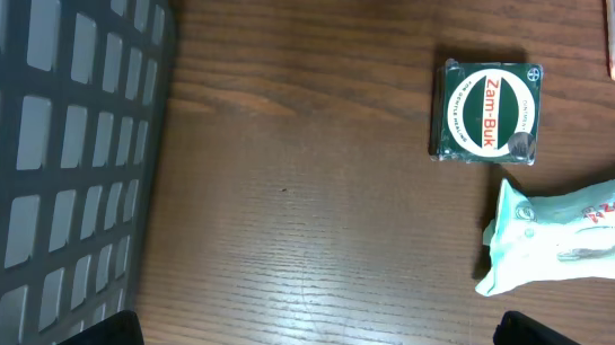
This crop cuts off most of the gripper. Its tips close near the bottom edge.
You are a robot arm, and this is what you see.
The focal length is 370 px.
gripper advance to level with the green Zam-Buk tin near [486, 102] (m): 0.166
gripper advance to level with the wipes pack (m): 0.123
the green Zam-Buk tin left-right relation to gripper: right
Cam-frame end effector up/down to face the green Zam-Buk tin: up
hand lateral shift for the wipes pack (m; count right as positive): 0.171
